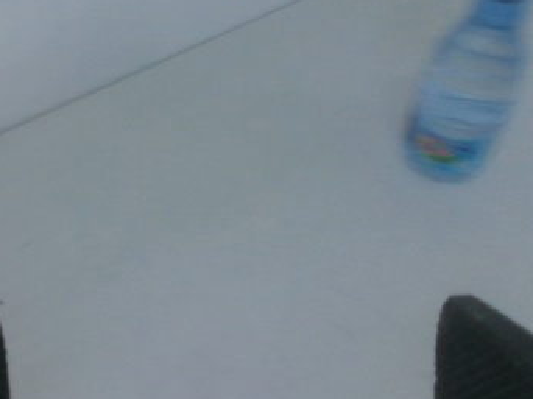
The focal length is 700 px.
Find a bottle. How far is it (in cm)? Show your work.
Location: (468, 91)
Endpoints: (432, 63), (517, 94)
Size in the image = √((517 - 432)² + (94 - 63)²) = 90 px
Actual size ≈ 5.9 cm
Distance = focal length × actual size / size in the image = 700 × 5.9 / 90 = 45.9 cm
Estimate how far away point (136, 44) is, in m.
0.615
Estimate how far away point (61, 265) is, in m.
0.530
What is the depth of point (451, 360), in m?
0.111
